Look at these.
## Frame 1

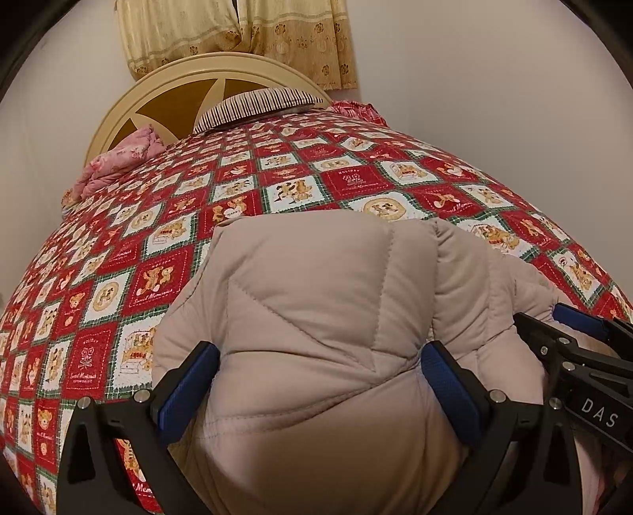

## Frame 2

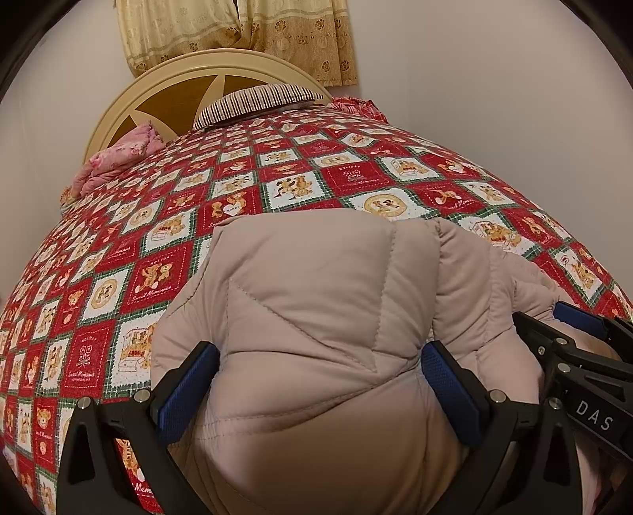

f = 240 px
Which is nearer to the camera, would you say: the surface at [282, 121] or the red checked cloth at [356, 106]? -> the surface at [282, 121]
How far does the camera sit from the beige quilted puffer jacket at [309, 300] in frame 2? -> It's roughly 8.7 centimetres from the lens.
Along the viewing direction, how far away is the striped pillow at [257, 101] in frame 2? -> I'd say 93.6 centimetres.
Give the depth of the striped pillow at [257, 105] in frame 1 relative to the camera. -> Somewhere near 95.2 centimetres.
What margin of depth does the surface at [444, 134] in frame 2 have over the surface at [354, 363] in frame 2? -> Around 117.1 centimetres, I think.
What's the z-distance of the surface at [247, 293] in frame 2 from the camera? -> 9.5 centimetres, roughly.
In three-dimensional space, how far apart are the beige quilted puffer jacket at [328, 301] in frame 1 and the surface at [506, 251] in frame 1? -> It comes to 23.7 centimetres.
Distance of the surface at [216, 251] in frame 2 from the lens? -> It's 11.1 centimetres away.
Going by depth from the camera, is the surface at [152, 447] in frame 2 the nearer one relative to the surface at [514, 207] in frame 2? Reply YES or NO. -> YES
